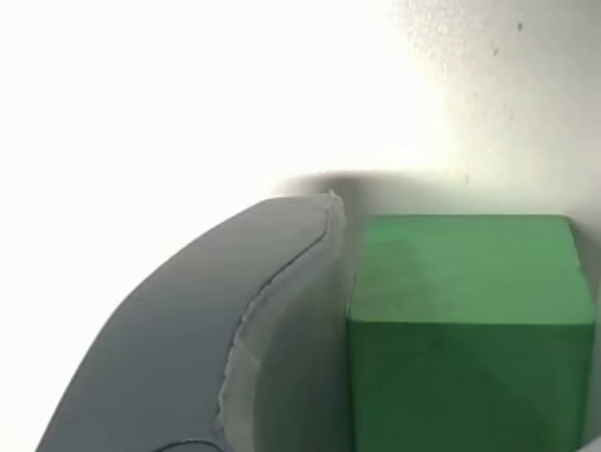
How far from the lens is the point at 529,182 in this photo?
0.146 metres

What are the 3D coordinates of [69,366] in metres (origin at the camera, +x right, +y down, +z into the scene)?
(-0.058, 0.036, 0.190)

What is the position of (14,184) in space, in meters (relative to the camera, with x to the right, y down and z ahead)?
(-0.063, -0.009, 0.169)

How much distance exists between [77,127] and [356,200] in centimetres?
6.0

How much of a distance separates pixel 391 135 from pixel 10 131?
81mm

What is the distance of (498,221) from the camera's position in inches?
5.67

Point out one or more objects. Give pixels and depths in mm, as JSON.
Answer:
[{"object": "green cube", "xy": [466, 351], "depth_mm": 111}]

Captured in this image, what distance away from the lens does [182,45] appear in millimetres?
148

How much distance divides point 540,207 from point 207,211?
70 millimetres

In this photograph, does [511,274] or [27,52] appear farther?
[27,52]

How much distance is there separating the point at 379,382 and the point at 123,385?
0.047m

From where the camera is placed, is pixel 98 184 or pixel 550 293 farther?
pixel 98 184

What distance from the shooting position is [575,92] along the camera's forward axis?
0.136 metres

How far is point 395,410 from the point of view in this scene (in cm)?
11.7

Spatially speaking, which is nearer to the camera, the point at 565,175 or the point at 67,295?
the point at 565,175

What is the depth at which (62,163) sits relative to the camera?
0.164m

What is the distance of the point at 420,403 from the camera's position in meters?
0.116

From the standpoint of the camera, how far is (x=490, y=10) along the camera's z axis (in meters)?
0.133
